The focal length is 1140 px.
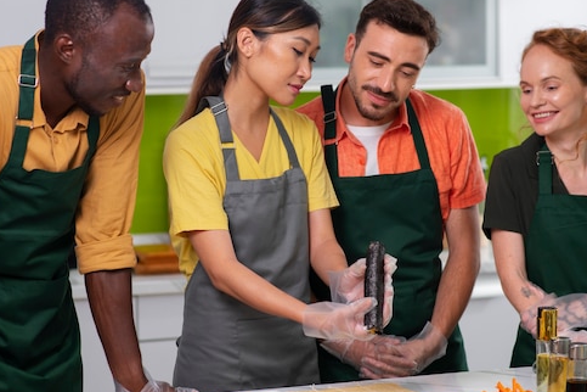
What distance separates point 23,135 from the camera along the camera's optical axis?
2.52 meters

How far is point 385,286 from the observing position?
2.58 meters

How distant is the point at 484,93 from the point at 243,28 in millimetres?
2709

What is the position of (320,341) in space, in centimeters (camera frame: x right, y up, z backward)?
(7, -39, -303)

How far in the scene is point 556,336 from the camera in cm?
243

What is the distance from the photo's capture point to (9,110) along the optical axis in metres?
2.48

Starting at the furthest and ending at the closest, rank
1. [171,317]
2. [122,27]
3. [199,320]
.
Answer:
[171,317] → [199,320] → [122,27]

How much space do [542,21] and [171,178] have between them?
251cm

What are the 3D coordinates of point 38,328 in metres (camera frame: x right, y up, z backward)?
(-0.60, -0.31, -2.67)

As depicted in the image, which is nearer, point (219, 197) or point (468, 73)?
point (219, 197)

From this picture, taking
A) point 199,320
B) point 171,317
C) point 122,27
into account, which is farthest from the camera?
point 171,317

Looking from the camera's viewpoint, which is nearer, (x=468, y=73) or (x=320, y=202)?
(x=320, y=202)

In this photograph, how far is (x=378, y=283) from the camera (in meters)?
2.54

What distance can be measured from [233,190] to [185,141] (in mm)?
166

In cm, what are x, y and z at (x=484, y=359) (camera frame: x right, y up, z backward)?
(78, -66, -464)

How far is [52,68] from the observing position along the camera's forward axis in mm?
2492

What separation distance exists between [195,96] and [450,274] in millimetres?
842

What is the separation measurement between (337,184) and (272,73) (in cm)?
41

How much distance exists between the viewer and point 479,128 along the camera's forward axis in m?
5.29

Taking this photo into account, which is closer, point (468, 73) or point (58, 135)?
point (58, 135)

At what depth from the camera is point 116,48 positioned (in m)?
2.40

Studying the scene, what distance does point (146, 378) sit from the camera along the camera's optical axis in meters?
2.63

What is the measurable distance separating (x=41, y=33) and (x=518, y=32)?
2637mm
